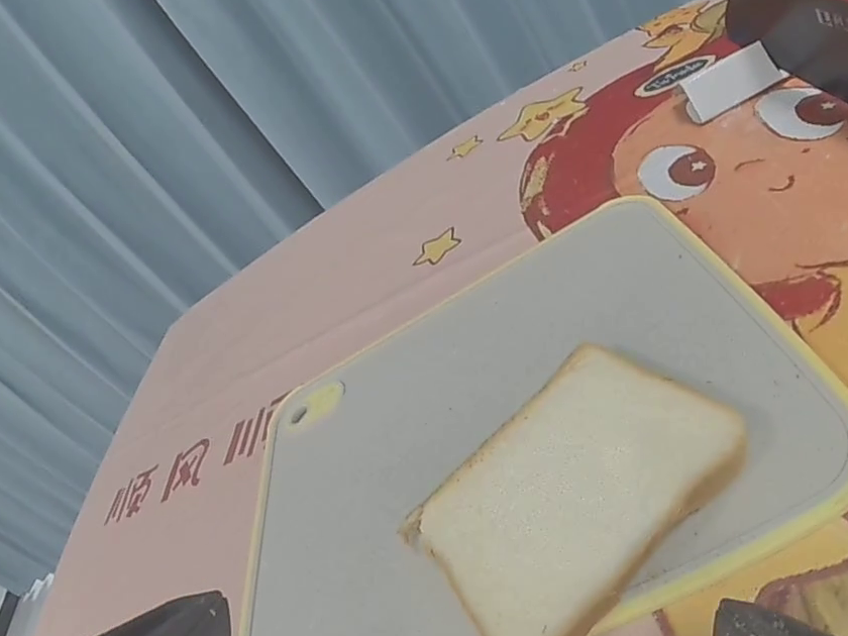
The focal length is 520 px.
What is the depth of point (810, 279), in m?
0.176
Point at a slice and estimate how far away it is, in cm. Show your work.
Pixel: (539, 530)
Edges: (464, 607), (684, 387)
Span in the image = √((684 - 464)² + (607 - 387)²) = 311 px
Physical span ≈ 10.3 cm
Depth = focal length · physical span / span in the image = 520 · 10.3 / 311 = 17.2 cm
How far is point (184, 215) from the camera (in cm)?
100.3
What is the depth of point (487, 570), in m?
0.165
